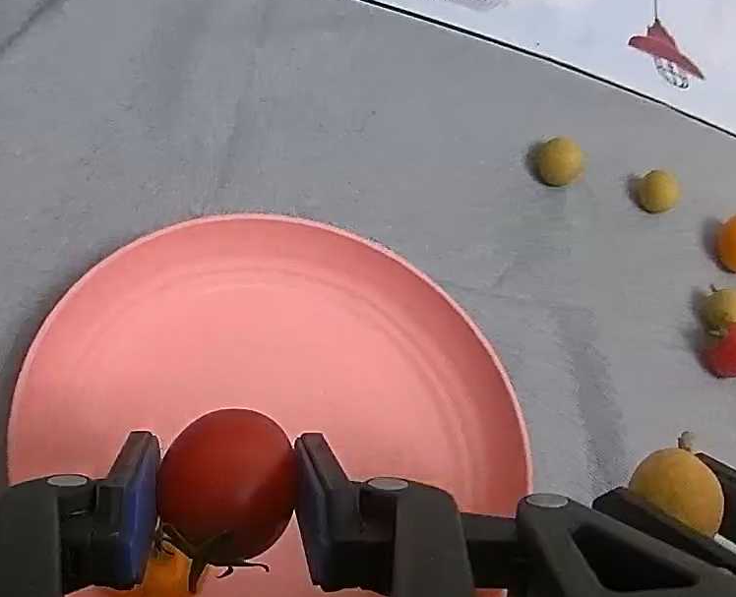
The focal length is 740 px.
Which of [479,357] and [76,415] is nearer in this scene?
[76,415]

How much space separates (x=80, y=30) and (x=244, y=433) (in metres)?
0.29

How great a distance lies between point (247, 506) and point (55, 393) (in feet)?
0.48

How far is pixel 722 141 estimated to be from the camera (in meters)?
0.52

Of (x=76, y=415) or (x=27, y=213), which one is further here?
(x=27, y=213)

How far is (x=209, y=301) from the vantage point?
293 mm

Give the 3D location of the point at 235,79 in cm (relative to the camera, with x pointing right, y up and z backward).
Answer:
(-6.9, 11.8, -37.6)

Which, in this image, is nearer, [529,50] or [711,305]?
[711,305]

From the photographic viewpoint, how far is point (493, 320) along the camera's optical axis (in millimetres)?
357

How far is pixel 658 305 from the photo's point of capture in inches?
15.84

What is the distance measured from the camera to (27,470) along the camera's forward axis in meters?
0.22

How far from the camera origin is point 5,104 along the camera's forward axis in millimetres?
299

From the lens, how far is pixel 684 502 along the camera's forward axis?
17.6 cm

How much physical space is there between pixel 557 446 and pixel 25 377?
0.23 meters

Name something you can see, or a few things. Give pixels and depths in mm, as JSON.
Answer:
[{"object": "pink plate", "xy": [251, 305], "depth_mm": 300}, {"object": "red tomato", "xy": [228, 482], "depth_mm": 128}, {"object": "orange fruit", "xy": [162, 585], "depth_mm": 217}]

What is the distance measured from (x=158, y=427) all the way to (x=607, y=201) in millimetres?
303

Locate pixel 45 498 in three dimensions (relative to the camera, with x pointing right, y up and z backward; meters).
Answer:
(-0.043, -0.028, -0.090)

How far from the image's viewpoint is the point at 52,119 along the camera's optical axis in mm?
310
